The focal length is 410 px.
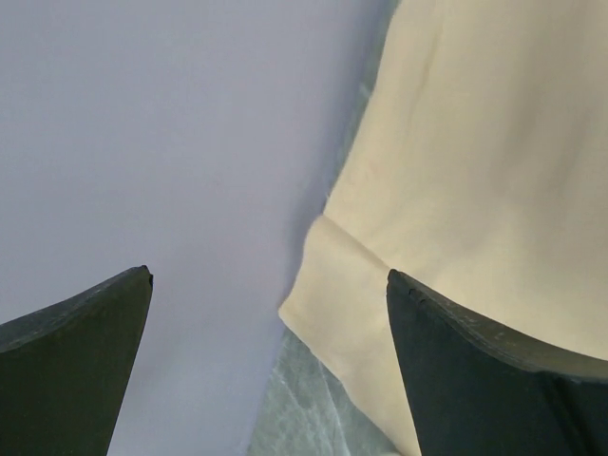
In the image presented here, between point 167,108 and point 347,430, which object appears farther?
point 347,430

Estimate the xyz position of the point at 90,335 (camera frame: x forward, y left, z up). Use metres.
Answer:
(0.101, 0.054, -0.027)

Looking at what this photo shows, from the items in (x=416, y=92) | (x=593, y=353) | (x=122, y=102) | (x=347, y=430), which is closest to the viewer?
(x=593, y=353)

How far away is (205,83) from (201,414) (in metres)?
0.317

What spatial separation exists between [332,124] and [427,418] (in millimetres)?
257

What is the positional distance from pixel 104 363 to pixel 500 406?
0.096 m

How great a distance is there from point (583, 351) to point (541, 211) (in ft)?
0.238

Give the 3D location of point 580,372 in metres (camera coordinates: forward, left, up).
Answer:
(0.063, -0.042, -0.022)

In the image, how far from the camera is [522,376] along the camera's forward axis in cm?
6.6

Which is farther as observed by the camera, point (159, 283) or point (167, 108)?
point (159, 283)

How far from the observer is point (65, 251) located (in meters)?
0.249

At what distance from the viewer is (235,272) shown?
0.342m

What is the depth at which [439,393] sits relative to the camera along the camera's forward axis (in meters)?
0.100

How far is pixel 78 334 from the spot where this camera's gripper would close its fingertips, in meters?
0.068

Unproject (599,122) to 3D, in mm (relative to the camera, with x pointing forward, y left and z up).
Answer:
(200, -140, 50)

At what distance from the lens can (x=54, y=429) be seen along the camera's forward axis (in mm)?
85

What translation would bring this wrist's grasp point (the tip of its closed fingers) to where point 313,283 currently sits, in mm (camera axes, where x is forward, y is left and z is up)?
(209, -21, -30)

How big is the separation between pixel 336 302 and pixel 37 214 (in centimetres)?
22.2

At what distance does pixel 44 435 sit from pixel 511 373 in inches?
3.60

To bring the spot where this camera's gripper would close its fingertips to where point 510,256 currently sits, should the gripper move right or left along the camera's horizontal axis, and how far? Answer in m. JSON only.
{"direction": "right", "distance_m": 0.128}

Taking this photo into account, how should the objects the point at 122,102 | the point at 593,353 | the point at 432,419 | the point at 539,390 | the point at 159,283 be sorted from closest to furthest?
the point at 539,390
the point at 432,419
the point at 593,353
the point at 122,102
the point at 159,283

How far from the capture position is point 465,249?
0.823 feet

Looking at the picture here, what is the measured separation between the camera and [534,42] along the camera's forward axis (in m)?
0.220

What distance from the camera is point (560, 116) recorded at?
21.1 cm

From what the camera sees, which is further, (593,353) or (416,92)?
(416,92)

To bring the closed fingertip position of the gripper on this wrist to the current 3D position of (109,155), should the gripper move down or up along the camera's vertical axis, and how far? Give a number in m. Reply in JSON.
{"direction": "up", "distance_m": 0.062}

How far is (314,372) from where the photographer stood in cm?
36.8
